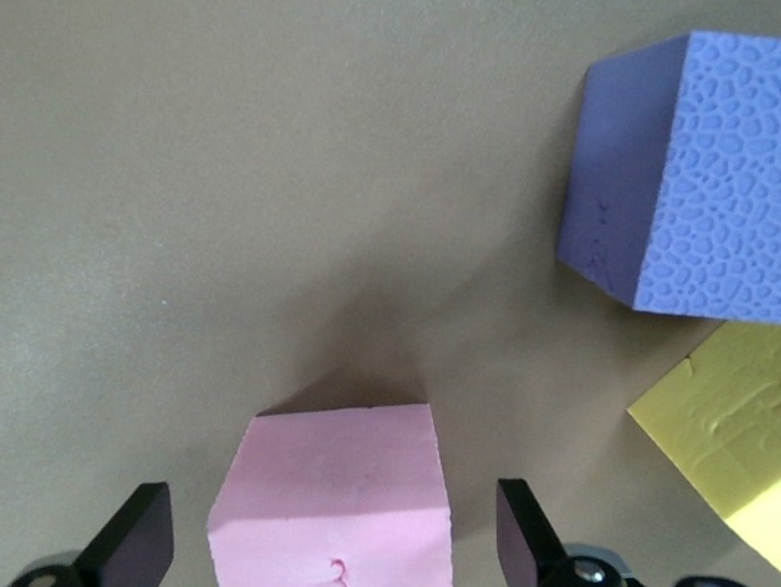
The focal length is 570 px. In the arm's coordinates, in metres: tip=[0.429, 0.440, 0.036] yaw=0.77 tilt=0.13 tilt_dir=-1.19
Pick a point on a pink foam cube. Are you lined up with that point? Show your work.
Pink foam cube: at (335, 527)
Where the gripper would land: (334, 491)
Offset right in the image ≈ 0.003 m
Offset up in the image ≈ 0.005 m, ignoring height (the point only appears below the landing spot because of the viewpoint)
Image right, in the arm's axes = (cos(yaw), sin(yaw)) = (cos(0.77), sin(0.77)) = (0.718, 0.696)
Image up, in the arm's axes = (-sin(yaw), cos(yaw)) = (-0.696, 0.718)
Move = offset right · image right + offset up · image up = 0.003 · (0.718, 0.696) + 0.005 · (-0.696, 0.718) = (-0.001, 0.006) m
Goal = tip + move = (0.429, 0.440) + (-0.001, 0.006) = (0.428, 0.446) m
Length of the move = √((-0.001)² + 0.006²) = 0.006 m
Lined up (within 0.02 m)? 0.006 < 0.02, so yes
